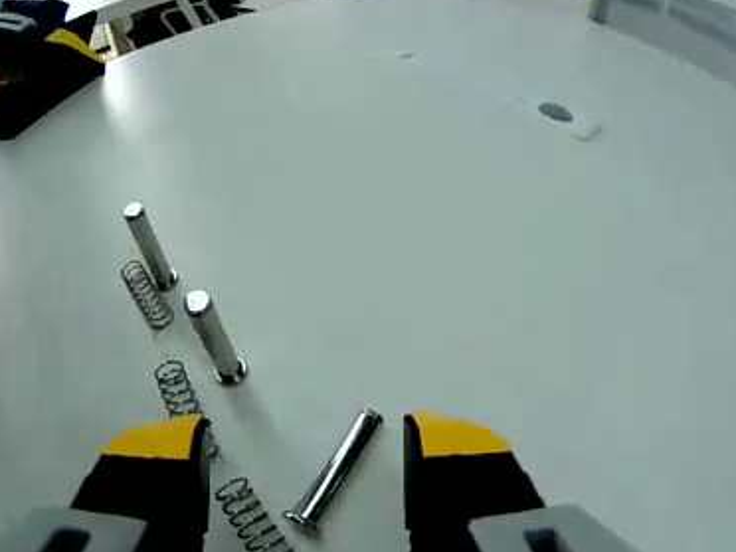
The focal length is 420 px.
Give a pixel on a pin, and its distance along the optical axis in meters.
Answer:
(335, 471), 0.154 meters

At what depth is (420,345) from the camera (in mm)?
206

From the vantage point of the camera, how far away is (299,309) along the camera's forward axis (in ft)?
0.73

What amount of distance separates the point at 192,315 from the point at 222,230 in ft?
0.41

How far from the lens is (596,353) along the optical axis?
197mm

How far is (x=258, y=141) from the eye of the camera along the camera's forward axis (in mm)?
343

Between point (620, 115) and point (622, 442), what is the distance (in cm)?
37.2

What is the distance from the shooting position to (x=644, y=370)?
187 mm

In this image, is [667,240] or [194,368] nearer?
[194,368]

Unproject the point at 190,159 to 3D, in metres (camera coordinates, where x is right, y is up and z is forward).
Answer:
(-0.153, 0.100, 0.329)

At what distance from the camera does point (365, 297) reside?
22.7 cm

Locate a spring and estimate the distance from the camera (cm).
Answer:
[264, 535], 14.2 cm

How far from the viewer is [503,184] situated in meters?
0.29

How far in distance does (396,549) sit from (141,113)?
48.1 cm

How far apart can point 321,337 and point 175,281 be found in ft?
0.32

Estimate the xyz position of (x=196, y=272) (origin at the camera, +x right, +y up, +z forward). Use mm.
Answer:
(-103, 1, 239)

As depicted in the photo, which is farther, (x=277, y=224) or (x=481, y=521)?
(x=277, y=224)

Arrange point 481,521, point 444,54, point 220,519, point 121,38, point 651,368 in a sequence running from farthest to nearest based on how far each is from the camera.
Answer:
point 121,38, point 444,54, point 651,368, point 220,519, point 481,521

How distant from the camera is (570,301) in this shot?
8.69 inches
